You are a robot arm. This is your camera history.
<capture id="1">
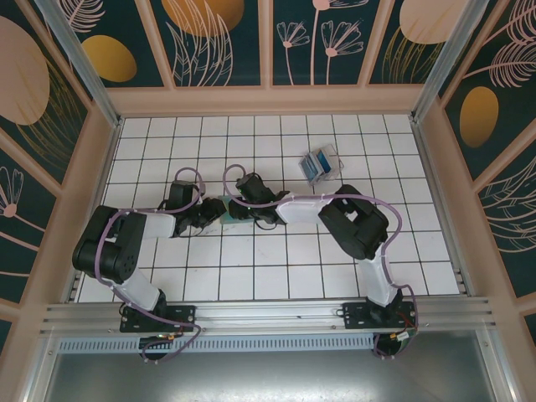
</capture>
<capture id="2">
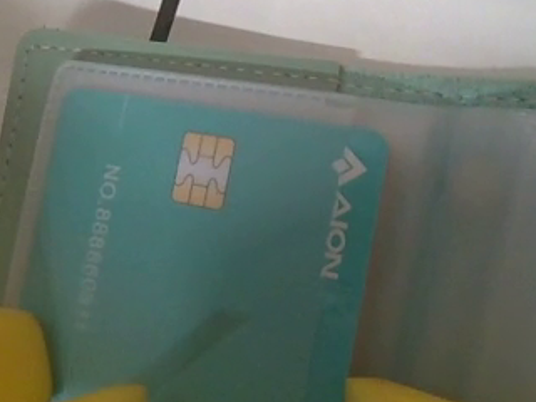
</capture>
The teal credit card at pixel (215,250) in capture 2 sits 98 mm from the camera.
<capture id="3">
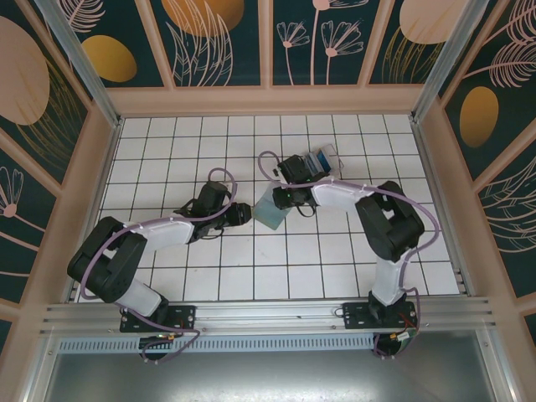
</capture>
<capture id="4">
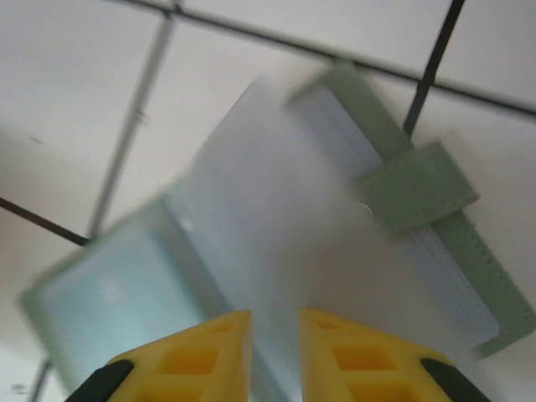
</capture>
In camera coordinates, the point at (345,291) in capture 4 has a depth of 113 mm.
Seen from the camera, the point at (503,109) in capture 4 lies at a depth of 106 mm.
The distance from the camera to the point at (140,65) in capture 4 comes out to 134 mm.
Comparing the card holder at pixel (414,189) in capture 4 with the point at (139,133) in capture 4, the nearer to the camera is the card holder at pixel (414,189) in capture 4.
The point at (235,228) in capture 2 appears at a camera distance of 97 mm.
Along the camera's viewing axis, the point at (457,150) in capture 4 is 109 mm out.
